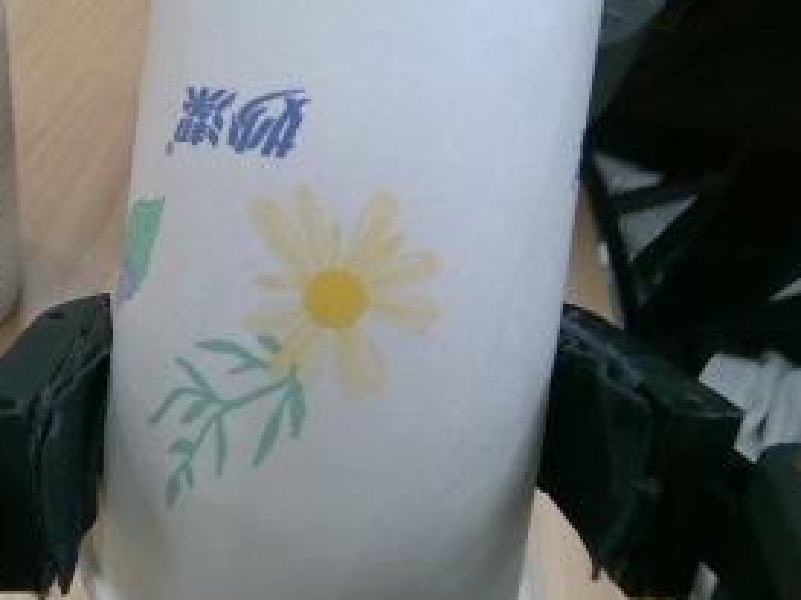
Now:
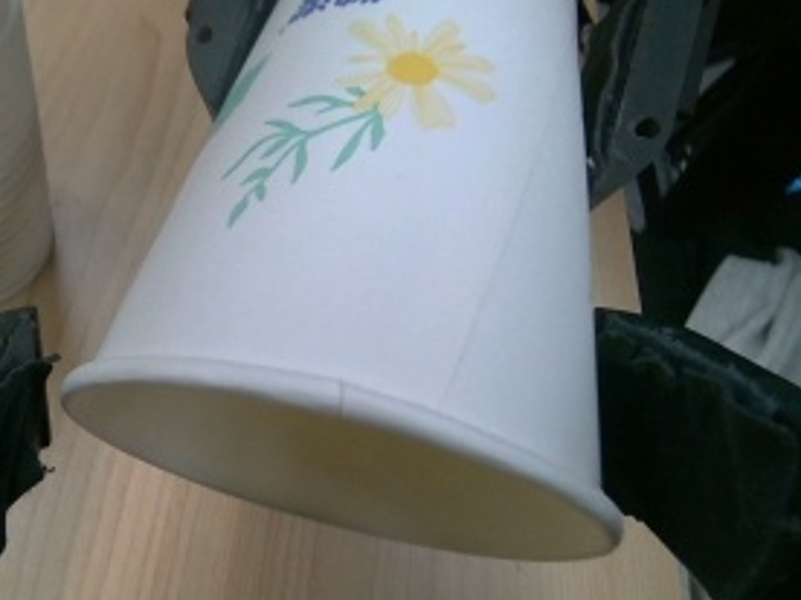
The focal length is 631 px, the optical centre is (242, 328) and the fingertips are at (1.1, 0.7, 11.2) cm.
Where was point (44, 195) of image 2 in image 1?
[15, 238]
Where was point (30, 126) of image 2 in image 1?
[5, 155]
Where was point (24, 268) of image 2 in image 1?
out of view
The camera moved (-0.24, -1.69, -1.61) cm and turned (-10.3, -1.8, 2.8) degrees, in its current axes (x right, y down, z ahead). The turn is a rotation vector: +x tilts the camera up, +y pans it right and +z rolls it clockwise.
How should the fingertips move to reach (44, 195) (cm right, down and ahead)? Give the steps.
Match in image 1: (15, 238)
Lens distortion: small
Corrected for the turn = (15, 238) rotated by (10.3, 1.8, -2.8) degrees = (21, 131)
Parallax in y = 131 - 195 = -64 px
Pixels from centre = 131 - 328 = -197 px
Depth = (focal length * move down - pixels from centre * move ahead) / parallax = (631 * (-1.69) - (-197) * (-1.61)) / (-64) = (-1066.39 - 317.17) / (-64) = -1383.56 / (-64) = 21.6 cm
Right of the camera = (x - centre x) * depth / focal length = (44 - 242) * 21.6 / 631 = -6.8 cm
Down from the camera = (y - centre y) * depth / focal length = (195 - 328) * 21.6 / 631 = -4.6 cm
Offset = (right, down, depth) - fingertips = (-6.8, -4.6, 21.6) - (1.1, 0.7, 11.2) = (-7.9, -5.3, 10.4) cm
Between the fingers? no
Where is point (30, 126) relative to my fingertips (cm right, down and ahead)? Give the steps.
Match in image 1: (5, 155)
Lens distortion: small
Corrected for the turn = (5, 155) rotated by (10.3, 1.8, -2.8) degrees = (1, 41)
Parallax in y = 41 - 126 = -85 px
Pixels from centre = 41 - 328 = -287 px
Depth = (focal length * move down - pixels from centre * move ahead) / parallax = (631 * (-1.69) - (-287) * (-1.61)) / (-85) = (-1066.39 - 462.07) / (-85) = -1528.46 / (-85) = 18.0 cm
Right of the camera = (x - centre x) * depth / focal length = (30 - 242) * 18.0 / 631 = -6.0 cm
Down from the camera = (y - centre y) * depth / focal length = (126 - 328) * 18.0 / 631 = -5.8 cm
Offset = (right, down, depth) - fingertips = (-6.0, -5.8, 18.0) - (1.1, 0.7, 11.2) = (-7.1, -6.5, 6.8) cm
Between the fingers? no
